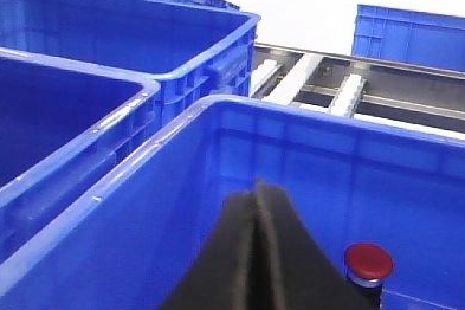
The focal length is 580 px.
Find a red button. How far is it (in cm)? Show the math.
Position in the image: (368, 259)
Endpoints: (346, 261), (393, 261)
Size in pixels = 393 - 346 = 47 px
Real size ≈ 3.6 cm
Depth = focal length · real size / size in pixels = 580 · 3.6 / 47 = 44.4 cm
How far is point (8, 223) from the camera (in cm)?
35.2
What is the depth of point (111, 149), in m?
0.452
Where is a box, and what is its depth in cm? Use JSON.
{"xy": [15, 131], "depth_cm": 58.8}
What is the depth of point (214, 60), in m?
0.638
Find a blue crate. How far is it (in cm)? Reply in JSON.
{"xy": [428, 39], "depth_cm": 117.5}
